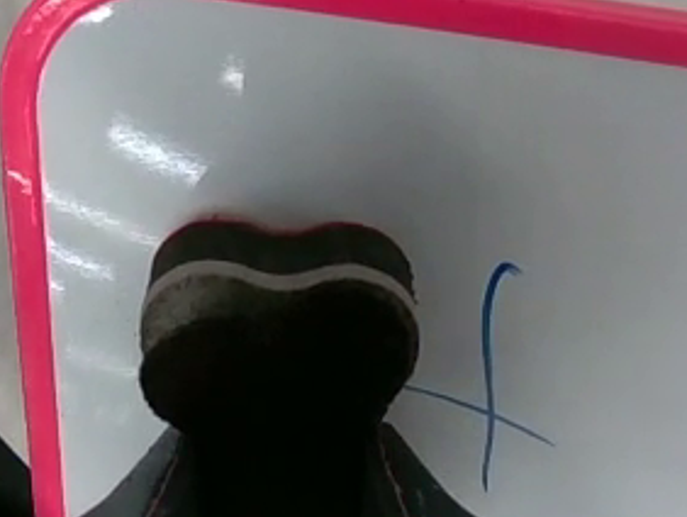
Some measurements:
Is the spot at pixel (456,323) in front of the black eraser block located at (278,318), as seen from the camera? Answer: No.
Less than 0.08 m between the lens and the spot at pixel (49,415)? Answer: No.
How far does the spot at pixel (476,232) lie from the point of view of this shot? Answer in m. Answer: 0.144 m.
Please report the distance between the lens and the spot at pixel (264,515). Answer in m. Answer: 0.140 m.
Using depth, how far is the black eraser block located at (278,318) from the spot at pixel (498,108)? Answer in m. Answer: 0.042 m.
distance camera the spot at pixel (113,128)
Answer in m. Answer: 0.140 m.
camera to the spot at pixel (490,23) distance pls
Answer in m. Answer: 0.129 m.
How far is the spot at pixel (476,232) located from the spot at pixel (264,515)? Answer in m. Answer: 0.053 m.
